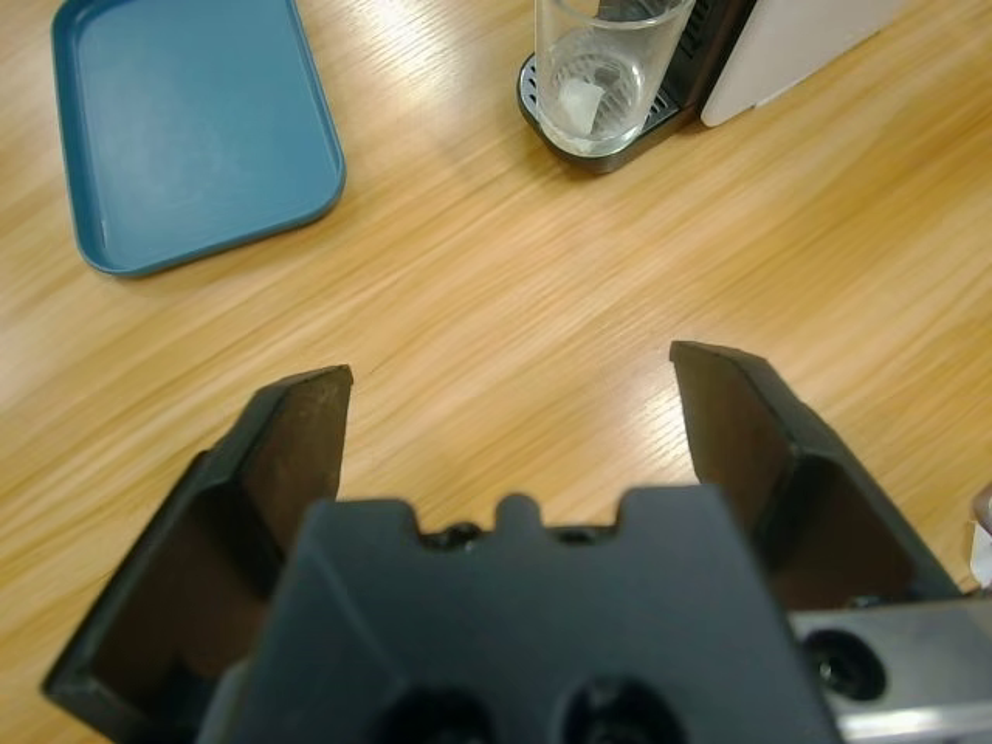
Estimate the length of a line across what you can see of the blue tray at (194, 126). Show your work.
True size ≈ 17.7 cm
Edge pixels: (60, 145), (325, 103)
Size in pixels = √((325 − 60)² + (145 − 103)²) = 268 px
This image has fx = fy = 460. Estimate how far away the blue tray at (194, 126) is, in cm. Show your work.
Depth = focal length × true size ÷ size in pixels = 460 × 17.7 ÷ 268 = 30.4 cm
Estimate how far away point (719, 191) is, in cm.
29.0
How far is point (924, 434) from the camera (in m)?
0.263
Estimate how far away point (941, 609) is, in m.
0.050
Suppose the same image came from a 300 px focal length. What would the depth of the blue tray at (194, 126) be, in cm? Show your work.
Depth = focal length × true size ÷ size in pixels = 300 × 17.7 ÷ 268 = 19.8 cm
